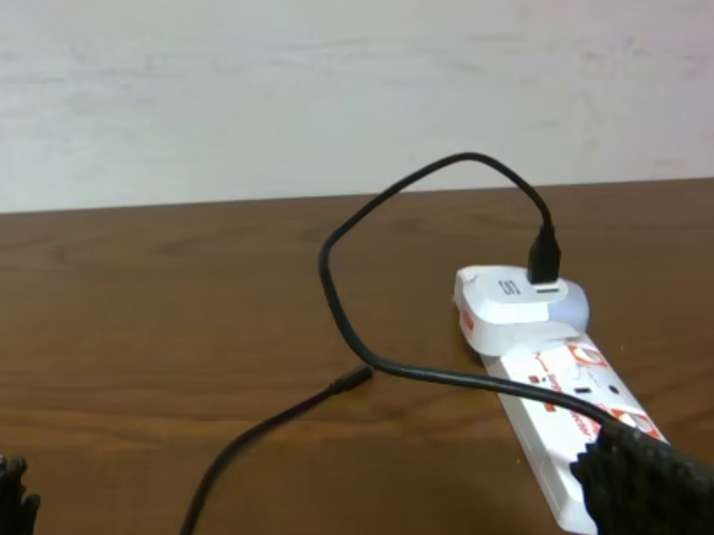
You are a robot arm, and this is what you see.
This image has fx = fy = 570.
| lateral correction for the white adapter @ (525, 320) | right |
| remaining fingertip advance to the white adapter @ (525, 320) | 22 centimeters |
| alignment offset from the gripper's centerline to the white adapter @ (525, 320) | right: 14 centimeters and down: 8 centimeters |
